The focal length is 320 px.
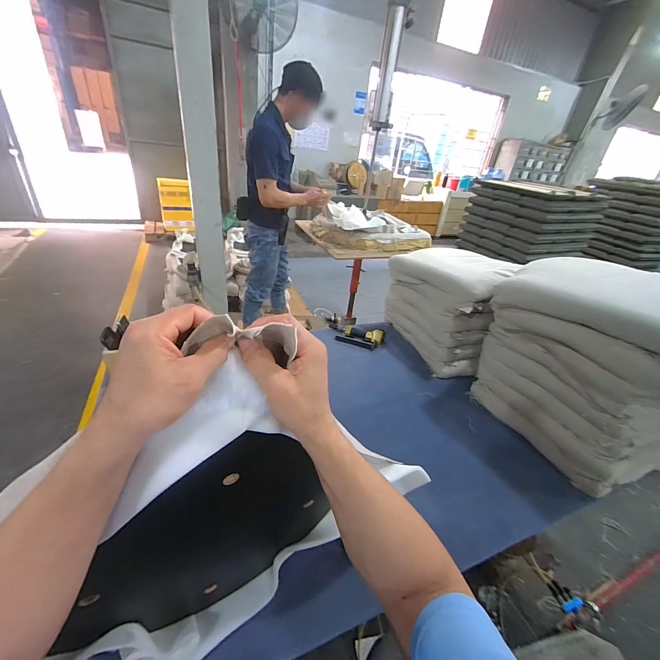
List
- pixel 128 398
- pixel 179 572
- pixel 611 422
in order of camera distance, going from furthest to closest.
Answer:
pixel 611 422
pixel 179 572
pixel 128 398

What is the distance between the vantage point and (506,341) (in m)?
1.03

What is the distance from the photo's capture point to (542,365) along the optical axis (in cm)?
92.7

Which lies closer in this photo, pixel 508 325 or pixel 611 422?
pixel 611 422

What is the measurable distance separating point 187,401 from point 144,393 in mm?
35

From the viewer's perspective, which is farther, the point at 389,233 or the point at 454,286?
the point at 389,233

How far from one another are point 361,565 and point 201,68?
5.454 ft

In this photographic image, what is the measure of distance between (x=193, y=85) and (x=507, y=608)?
238.7 cm

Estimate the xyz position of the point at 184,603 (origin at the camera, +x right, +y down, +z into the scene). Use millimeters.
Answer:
(-264, 497, 574)

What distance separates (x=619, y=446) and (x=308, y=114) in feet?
5.58

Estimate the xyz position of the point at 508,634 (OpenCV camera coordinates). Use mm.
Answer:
(661, 1130, 1171)

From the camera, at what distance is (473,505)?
2.745 feet

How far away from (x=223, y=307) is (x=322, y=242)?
25.81 inches

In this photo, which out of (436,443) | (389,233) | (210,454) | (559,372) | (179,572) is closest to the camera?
(210,454)

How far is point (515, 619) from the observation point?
1190mm

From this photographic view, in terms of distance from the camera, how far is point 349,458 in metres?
0.34

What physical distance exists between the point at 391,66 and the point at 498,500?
185.9 centimetres

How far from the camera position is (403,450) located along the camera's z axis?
0.97 metres

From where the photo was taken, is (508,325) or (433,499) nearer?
(433,499)

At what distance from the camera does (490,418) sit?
1.07 meters

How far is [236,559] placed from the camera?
0.62m

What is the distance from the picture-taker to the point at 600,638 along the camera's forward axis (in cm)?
111.9

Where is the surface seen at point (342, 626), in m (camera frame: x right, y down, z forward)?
(0.024, 0.567, 0.604)
